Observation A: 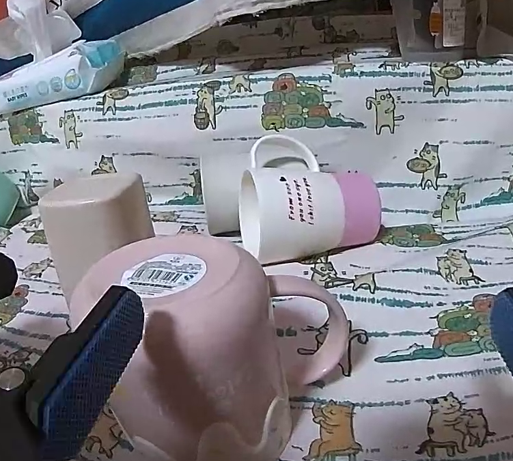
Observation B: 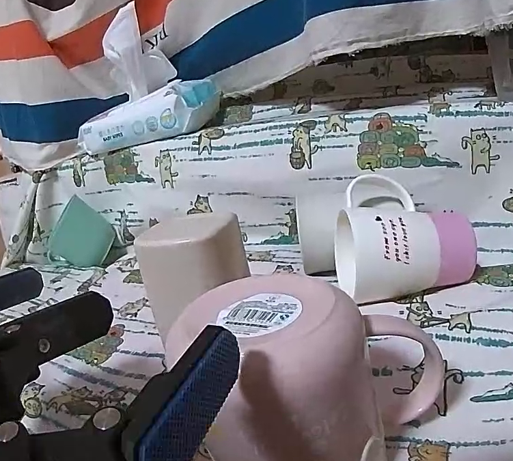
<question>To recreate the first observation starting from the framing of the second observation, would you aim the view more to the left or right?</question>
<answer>right</answer>
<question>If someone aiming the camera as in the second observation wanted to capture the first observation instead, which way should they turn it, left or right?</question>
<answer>right</answer>
